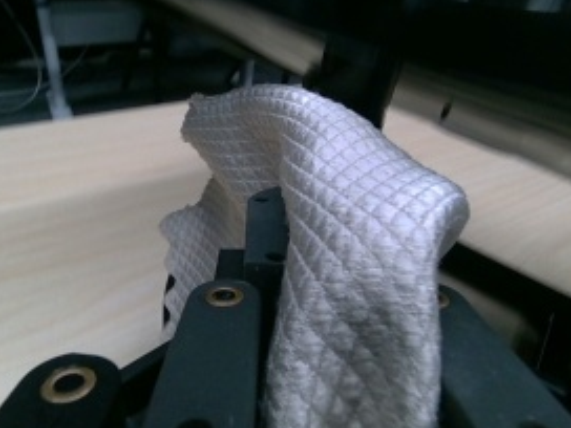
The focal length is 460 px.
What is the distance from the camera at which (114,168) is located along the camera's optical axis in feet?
1.278

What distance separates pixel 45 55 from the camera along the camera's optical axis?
1.470 meters

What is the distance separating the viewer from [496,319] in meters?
0.321

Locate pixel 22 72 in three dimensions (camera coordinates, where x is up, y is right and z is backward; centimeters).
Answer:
(58.5, -108.8, -180.1)

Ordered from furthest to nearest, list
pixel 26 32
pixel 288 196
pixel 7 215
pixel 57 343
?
pixel 26 32 → pixel 7 215 → pixel 57 343 → pixel 288 196

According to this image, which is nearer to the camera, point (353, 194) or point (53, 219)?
point (353, 194)

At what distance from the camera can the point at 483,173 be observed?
0.474 meters

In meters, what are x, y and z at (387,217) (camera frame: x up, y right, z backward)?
(0.000, 0.016, -0.075)

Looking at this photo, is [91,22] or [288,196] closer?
[288,196]

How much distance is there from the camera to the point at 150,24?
48.26 inches

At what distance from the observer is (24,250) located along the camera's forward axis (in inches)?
11.98

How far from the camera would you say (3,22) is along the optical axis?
1641 millimetres

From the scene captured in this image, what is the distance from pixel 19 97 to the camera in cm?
168.5

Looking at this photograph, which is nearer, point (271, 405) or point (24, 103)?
point (271, 405)

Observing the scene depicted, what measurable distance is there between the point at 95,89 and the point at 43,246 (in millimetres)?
1705

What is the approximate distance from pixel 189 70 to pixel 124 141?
1764mm

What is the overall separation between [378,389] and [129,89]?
1.971 meters

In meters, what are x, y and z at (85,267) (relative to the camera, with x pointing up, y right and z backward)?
(-0.036, -0.136, -0.302)

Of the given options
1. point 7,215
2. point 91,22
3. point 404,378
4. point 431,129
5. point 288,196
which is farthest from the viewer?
point 91,22

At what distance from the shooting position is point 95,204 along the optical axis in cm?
35.1

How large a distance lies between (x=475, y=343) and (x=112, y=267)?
0.279m

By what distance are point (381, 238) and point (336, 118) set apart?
0.099 ft

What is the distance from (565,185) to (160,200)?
15.86 inches
